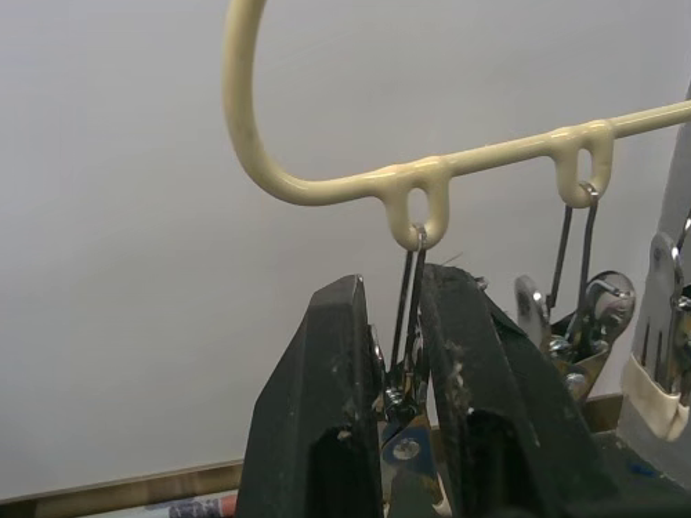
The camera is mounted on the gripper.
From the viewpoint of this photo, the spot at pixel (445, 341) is 7.6cm away.
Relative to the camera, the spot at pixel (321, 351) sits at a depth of 7.8cm.
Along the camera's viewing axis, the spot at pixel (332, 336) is 8.2cm out.
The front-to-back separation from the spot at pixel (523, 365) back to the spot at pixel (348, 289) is 2.6cm.
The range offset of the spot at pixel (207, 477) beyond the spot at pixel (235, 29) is 96.7cm.
